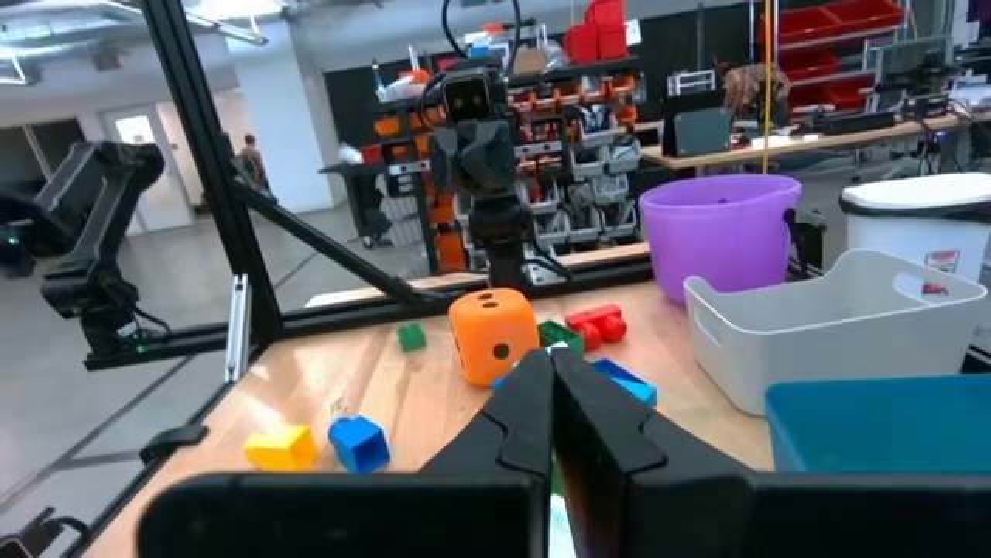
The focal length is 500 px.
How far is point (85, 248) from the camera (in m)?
0.681
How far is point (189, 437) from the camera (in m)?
0.505
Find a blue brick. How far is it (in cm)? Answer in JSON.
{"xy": [356, 434], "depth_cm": 42.2}
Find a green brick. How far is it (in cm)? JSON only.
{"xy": [411, 332], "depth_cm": 63.4}
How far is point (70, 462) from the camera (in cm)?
207.8
